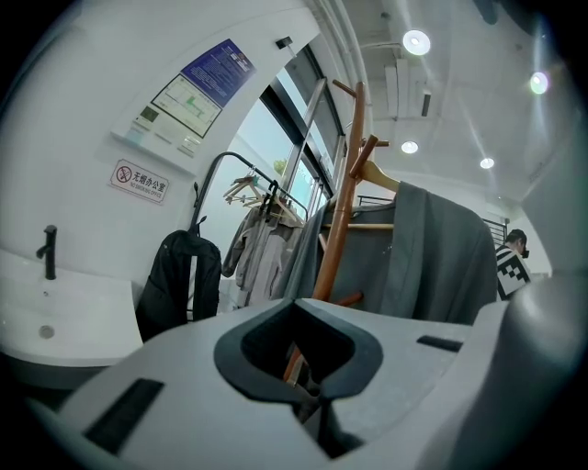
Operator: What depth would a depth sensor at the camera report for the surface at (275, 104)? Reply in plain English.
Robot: 114.5 centimetres, roughly.
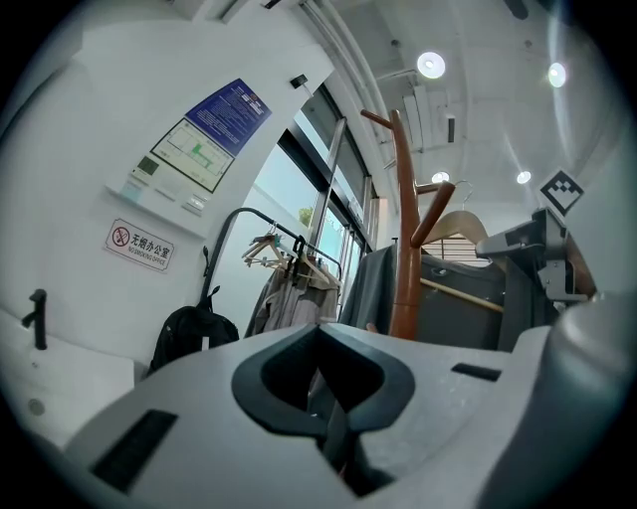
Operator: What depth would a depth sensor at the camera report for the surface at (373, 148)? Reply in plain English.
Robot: 282.8 centimetres, roughly.
